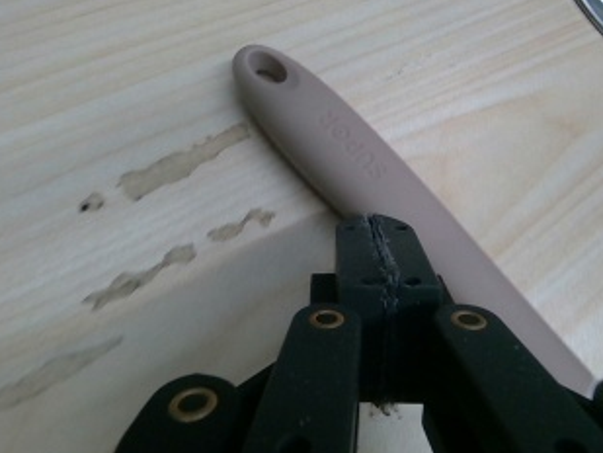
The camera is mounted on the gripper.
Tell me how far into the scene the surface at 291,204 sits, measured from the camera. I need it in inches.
4.8 inches
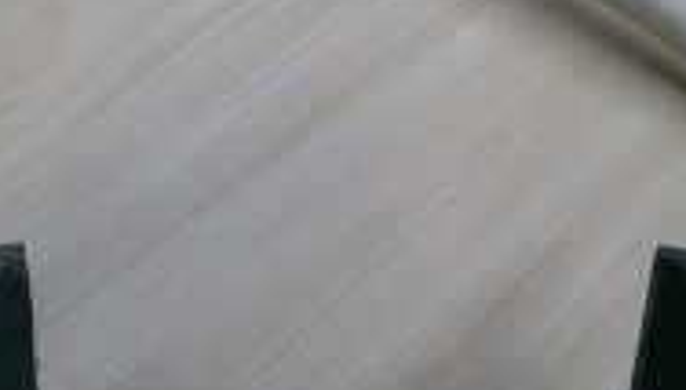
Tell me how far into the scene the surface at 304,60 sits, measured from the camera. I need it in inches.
6.2 inches
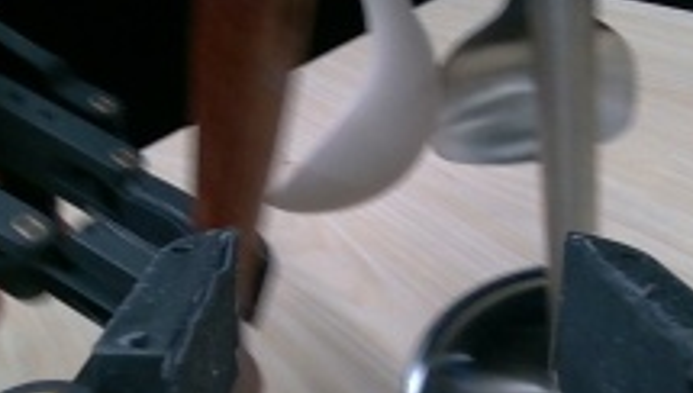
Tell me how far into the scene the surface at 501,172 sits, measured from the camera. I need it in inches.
16.8 inches
